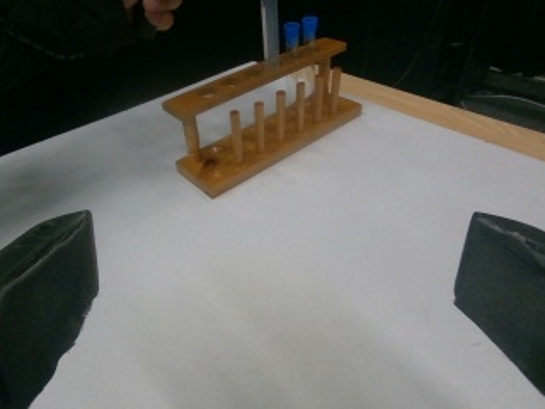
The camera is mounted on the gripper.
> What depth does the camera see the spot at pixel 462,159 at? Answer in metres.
Close to 0.409m.
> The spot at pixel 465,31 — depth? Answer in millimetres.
Roughly 1499mm.
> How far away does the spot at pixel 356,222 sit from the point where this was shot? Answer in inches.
13.4in from the camera.
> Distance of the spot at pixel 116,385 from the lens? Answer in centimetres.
I'd say 22.8cm.
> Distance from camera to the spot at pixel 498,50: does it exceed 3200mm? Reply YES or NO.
NO.
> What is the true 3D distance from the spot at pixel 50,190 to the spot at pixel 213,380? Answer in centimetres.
roughly 28.7cm
